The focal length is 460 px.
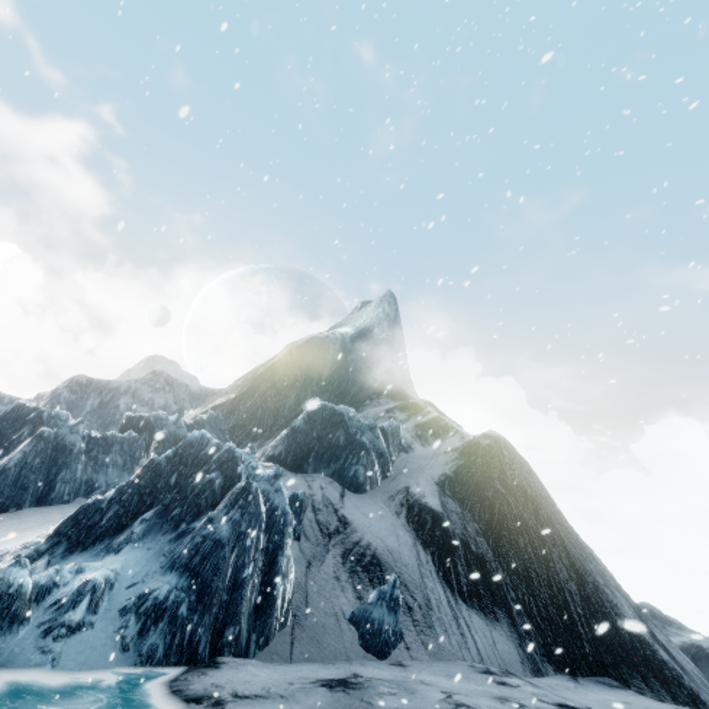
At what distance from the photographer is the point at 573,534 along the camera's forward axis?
2275cm

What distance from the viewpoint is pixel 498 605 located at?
16.3 metres

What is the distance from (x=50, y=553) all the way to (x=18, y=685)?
4.92m

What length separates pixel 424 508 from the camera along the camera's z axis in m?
19.7

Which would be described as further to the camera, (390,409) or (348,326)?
(348,326)

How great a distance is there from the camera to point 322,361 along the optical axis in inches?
1741

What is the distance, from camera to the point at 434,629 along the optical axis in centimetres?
1379

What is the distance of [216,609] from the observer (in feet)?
36.8

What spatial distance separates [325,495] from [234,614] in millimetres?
8072

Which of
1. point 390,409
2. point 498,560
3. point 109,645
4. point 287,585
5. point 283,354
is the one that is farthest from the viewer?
point 283,354

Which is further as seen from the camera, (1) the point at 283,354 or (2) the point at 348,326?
(2) the point at 348,326

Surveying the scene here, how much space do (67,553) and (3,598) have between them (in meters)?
3.76

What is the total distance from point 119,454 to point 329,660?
19749 mm

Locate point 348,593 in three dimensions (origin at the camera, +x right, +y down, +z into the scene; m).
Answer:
(-0.18, 7.67, 14.50)

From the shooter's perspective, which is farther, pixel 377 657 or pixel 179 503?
pixel 179 503

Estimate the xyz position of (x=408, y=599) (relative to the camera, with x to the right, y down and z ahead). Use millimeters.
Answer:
(1727, 7967, 14695)

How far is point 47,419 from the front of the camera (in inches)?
970

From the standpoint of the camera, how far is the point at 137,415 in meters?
31.7

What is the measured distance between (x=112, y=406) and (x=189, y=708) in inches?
2704

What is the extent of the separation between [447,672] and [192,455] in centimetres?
1020

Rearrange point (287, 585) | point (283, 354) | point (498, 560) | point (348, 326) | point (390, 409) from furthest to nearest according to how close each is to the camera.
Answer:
point (348, 326), point (283, 354), point (390, 409), point (498, 560), point (287, 585)

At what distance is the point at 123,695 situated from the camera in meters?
8.01

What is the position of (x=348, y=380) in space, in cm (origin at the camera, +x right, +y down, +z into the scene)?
(-52, 264, 4204)
